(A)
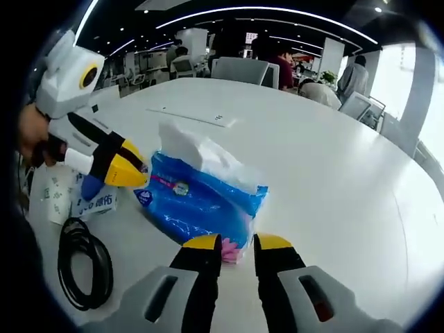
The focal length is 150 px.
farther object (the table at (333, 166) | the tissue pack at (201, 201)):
table
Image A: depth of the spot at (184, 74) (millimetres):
2382
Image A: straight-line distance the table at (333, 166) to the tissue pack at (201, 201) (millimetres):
261
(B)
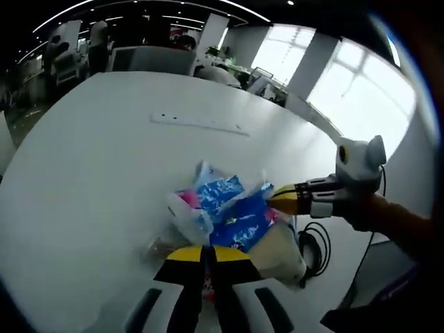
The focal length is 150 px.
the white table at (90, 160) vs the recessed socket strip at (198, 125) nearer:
white table
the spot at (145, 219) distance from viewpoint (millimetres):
183
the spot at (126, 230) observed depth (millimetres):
163
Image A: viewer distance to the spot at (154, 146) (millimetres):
251
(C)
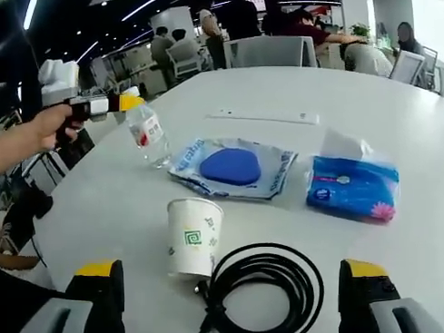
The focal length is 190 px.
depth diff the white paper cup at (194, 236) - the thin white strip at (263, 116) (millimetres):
-286
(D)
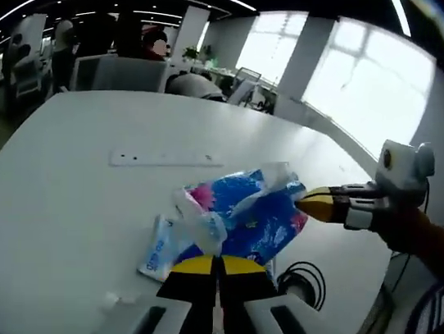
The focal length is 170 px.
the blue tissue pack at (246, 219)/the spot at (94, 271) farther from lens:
spot at (94, 271)
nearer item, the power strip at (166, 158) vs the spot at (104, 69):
power strip at (166, 158)
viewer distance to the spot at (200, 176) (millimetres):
394
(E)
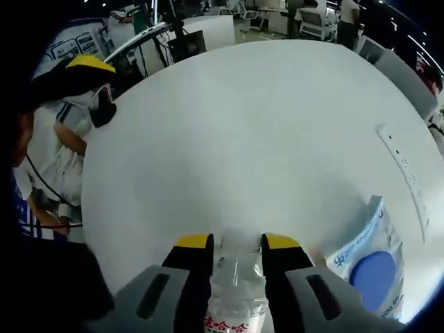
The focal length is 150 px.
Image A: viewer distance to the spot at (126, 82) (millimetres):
3037
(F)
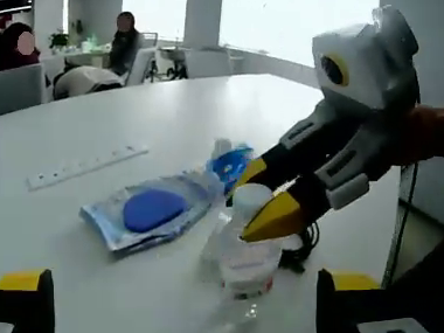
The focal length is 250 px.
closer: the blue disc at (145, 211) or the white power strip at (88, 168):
blue disc
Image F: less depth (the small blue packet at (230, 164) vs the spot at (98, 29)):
small blue packet at (230, 164)
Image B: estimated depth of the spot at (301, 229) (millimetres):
242
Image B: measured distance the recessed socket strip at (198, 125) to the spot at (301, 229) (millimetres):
338
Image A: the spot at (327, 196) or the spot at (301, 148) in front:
spot at (327, 196)
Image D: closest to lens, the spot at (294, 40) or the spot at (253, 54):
spot at (294, 40)
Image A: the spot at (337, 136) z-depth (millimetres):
363
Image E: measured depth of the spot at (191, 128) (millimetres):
203
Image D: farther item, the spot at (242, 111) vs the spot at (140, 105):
spot at (242, 111)
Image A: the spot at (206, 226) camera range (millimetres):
127
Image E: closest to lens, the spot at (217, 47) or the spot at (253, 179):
spot at (253, 179)
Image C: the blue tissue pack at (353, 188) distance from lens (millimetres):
216
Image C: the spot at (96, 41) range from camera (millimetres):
3694
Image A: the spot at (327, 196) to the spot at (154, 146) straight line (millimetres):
315
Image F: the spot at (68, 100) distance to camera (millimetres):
854
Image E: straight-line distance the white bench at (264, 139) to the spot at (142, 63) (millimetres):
1750
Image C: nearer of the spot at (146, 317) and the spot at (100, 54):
spot at (146, 317)
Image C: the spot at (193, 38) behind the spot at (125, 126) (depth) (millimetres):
1875
